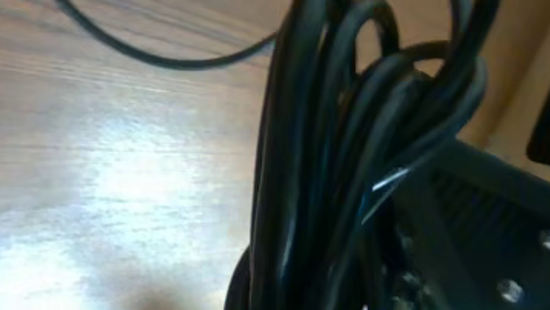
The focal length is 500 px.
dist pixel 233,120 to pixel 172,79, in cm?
7.3 cm

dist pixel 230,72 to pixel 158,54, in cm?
6.4 cm

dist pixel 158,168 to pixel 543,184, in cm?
26.9 cm

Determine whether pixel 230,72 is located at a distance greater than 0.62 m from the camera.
no

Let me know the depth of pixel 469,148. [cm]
15.5 cm

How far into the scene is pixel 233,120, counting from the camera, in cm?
39.4 cm

